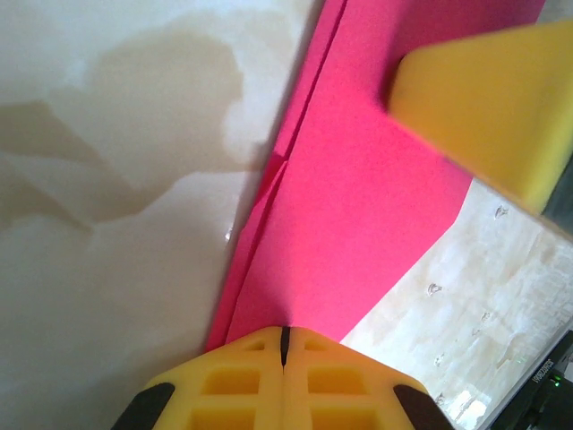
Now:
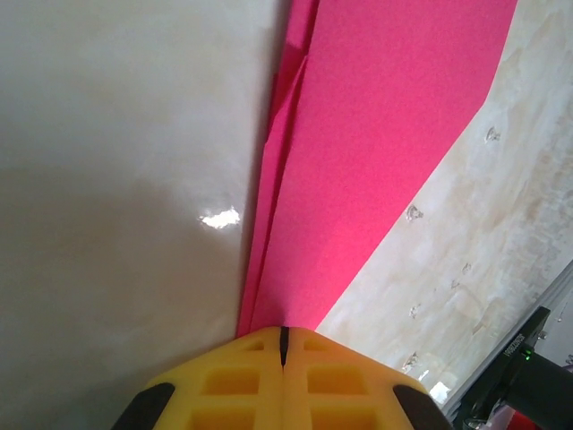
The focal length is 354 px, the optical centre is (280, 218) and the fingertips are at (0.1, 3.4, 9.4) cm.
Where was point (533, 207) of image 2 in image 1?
[547, 256]
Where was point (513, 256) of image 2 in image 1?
[531, 298]
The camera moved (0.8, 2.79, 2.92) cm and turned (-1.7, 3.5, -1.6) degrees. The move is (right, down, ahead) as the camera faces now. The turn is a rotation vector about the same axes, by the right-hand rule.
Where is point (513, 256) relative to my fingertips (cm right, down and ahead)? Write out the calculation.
Match in image 1: (531, 298)
Lens distortion: small
Corrected for the turn = (531, 298) rotated by (1.7, -3.5, 1.6) degrees = (496, 290)
Parallax in y = 290 - 256 = 34 px
Pixels from centre = 290 - 218 = 72 px
Depth = (focal length × move down - pixels from centre × move ahead) / parallax = (354 × 2.79 - 72 × 2.92) / 34 = (987.66 - 210.24) / 34 = 777.42 / 34 = 22.9 cm
Right of the camera ≈ 15.3 cm
Down from the camera ≈ 2.5 cm
From the fingertips = (right, down, depth) - fingertips = (15.3, 2.5, 22.9) - (0.1, 3.4, 9.4) = (15.2, -0.9, 13.5) cm
Between the fingers? no
